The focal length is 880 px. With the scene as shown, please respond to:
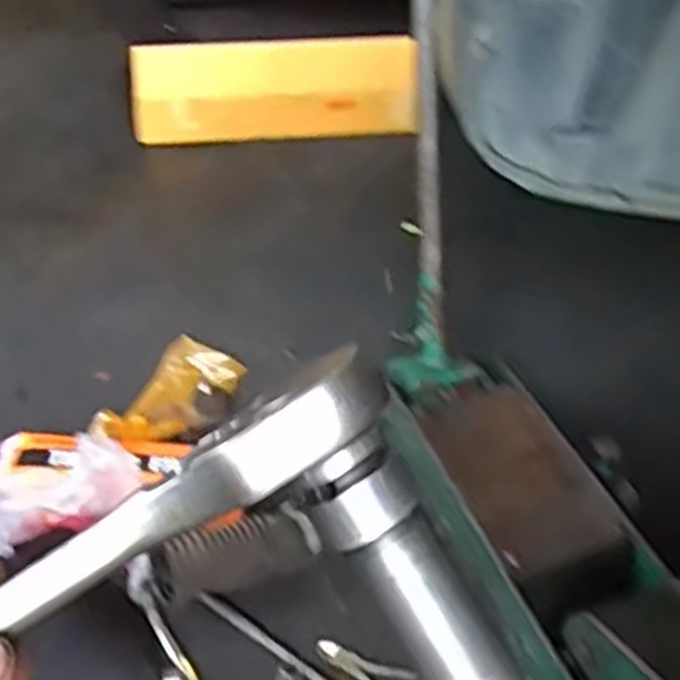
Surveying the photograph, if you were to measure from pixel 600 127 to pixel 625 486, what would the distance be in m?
0.596

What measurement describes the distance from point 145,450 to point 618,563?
0.553 metres

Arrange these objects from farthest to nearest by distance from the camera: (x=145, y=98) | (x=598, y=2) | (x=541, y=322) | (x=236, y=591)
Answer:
(x=145, y=98)
(x=541, y=322)
(x=236, y=591)
(x=598, y=2)

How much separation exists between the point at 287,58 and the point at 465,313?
27.47 inches

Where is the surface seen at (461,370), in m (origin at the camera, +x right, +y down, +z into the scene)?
(0.149, 0.037, 1.109)

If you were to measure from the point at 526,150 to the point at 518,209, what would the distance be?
0.759 metres

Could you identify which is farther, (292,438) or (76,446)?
(76,446)

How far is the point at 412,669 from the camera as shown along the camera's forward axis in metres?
0.938

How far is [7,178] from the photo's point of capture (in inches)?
65.96

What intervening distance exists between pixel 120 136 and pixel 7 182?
11.39 inches

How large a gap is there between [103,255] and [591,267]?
3.052ft

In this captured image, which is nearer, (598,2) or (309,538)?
(598,2)

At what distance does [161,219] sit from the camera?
5.856 feet

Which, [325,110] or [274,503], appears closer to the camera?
[274,503]

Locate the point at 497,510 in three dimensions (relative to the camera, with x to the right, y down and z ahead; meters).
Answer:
(0.166, 0.180, 0.961)

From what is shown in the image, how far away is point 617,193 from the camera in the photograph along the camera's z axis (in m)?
0.639

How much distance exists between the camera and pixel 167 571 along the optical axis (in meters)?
0.935

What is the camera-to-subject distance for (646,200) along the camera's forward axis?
0.643 metres

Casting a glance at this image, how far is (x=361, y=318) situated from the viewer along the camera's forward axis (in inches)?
55.24

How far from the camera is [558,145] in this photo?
598 millimetres

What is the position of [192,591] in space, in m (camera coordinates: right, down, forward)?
(-0.160, 0.270, 0.949)

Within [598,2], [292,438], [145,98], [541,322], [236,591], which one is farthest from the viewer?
[145,98]

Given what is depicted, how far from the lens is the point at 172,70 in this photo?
171.6cm
